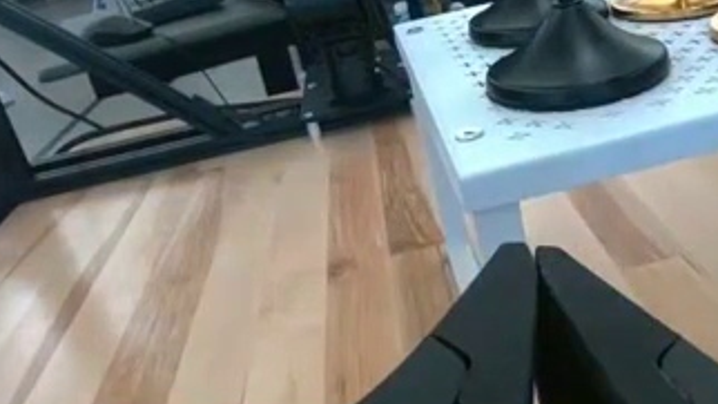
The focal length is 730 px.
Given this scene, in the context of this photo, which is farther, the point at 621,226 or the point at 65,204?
the point at 65,204

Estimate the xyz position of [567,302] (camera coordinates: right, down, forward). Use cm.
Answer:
(2.4, 1.1, 8.1)

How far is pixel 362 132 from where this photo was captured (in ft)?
2.450

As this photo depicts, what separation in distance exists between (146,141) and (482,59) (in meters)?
0.586

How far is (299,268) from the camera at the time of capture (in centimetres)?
51.8

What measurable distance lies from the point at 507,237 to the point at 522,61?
69 mm

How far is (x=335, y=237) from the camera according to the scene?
1.793 ft

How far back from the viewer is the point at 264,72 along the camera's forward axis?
1188 mm

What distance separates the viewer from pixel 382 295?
46.0cm

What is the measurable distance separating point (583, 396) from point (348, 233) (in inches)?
18.79

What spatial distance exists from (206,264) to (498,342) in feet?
1.668

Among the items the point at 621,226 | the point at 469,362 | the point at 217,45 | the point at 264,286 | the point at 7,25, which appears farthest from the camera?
the point at 217,45

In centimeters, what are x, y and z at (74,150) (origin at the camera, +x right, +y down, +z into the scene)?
(-31.7, -6.0, 87.0)

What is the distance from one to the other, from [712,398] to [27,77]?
0.809 meters

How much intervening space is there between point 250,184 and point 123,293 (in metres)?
0.174

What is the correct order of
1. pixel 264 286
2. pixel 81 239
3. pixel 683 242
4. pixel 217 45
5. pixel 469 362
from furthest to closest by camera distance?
pixel 217 45
pixel 81 239
pixel 264 286
pixel 683 242
pixel 469 362

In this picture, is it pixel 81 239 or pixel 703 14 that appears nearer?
pixel 703 14

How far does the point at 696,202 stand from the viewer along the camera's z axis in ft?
1.501

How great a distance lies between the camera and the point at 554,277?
8.8 centimetres

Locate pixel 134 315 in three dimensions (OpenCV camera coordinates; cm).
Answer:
(-14.7, 7.5, 51.7)

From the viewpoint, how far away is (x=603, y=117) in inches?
8.87

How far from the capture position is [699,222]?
1.425 feet

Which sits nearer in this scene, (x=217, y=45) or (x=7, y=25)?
(x=7, y=25)
